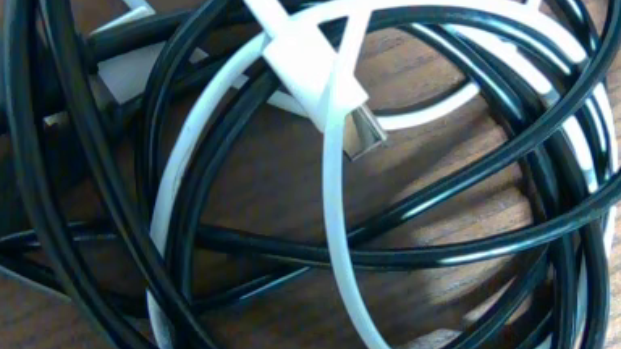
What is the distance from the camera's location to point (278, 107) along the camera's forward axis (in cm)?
10.8

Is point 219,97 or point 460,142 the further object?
point 460,142

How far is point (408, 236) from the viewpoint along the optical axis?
4.42 inches

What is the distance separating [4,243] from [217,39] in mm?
55

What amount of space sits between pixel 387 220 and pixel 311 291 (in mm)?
22

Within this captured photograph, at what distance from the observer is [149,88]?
0.319 feet

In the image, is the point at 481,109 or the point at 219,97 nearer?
the point at 219,97

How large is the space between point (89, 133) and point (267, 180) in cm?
3.6

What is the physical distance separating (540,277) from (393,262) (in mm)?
37

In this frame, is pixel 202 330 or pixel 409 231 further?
pixel 409 231

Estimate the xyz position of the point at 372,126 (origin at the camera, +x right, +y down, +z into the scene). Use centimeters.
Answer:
(1.2, -0.9, 10.0)

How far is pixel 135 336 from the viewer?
86mm

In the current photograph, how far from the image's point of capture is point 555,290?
0.107 meters

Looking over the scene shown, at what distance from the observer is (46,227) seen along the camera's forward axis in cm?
8.1

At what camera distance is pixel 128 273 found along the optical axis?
10.1 cm

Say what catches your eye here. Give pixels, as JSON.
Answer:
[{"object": "white cable", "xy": [338, 225]}, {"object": "black cable", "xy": [44, 209]}]

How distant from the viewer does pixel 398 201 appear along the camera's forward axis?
11.2 centimetres

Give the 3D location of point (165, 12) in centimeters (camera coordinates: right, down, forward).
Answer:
(-2.7, -3.0, 10.1)
